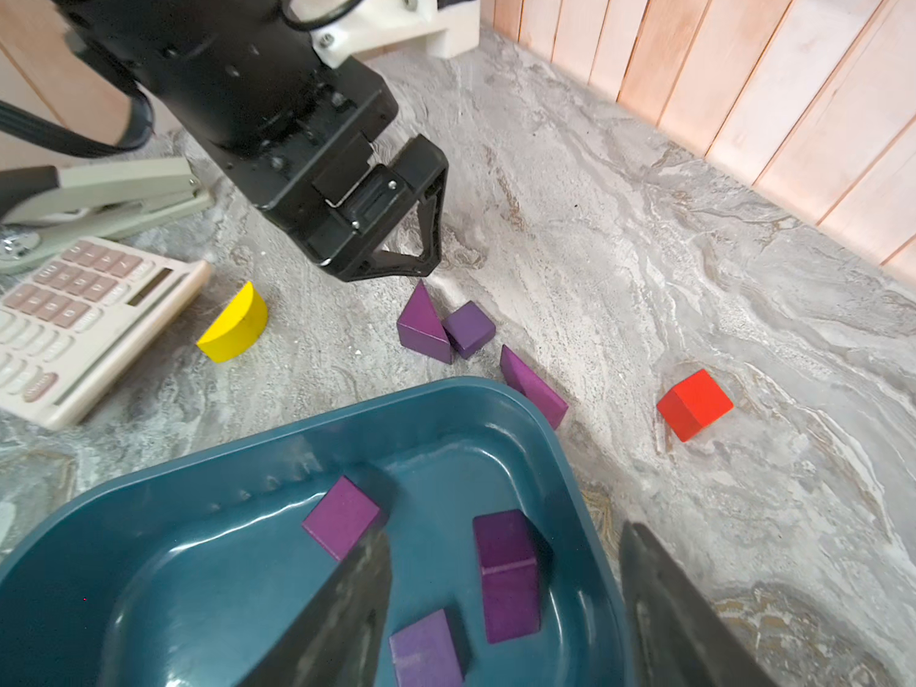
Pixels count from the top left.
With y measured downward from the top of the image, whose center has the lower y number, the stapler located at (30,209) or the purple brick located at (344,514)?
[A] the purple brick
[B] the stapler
B

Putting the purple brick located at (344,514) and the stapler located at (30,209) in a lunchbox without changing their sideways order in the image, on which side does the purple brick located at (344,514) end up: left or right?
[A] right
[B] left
A

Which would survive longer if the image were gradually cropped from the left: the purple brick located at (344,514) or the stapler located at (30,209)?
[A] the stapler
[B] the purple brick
B

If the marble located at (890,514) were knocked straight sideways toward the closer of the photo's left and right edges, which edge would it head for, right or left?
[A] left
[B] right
B

